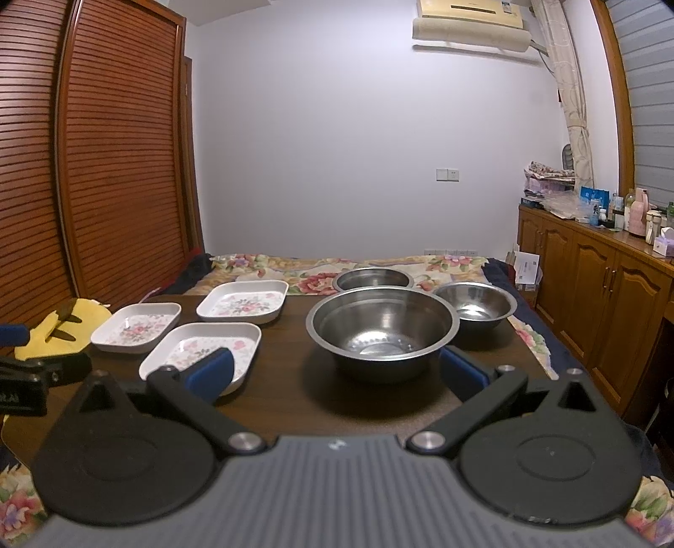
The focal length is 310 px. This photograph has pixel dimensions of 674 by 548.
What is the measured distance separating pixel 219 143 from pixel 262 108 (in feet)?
1.431

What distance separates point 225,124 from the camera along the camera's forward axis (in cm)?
210.9

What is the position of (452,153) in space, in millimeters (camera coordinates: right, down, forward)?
(823, -886, 1998)

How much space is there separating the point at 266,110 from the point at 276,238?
3.281 feet

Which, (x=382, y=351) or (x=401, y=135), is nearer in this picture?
(x=382, y=351)

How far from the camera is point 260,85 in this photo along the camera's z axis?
1.981 m

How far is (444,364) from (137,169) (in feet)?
4.371

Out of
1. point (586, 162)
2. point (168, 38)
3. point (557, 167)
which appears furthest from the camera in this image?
point (557, 167)

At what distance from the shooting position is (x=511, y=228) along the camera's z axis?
210.6cm

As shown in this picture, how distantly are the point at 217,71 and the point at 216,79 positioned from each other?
7.5 cm

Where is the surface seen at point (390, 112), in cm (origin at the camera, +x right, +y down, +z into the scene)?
(37.2, -116.4, 196.1)

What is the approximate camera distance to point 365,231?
2269mm

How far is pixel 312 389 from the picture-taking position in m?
0.315

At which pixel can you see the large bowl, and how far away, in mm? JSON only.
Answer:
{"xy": [381, 331], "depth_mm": 408}

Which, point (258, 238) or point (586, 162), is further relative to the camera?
point (258, 238)

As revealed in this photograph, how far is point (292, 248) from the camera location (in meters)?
2.378

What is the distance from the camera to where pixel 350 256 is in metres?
2.344

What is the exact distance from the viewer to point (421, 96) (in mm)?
1890
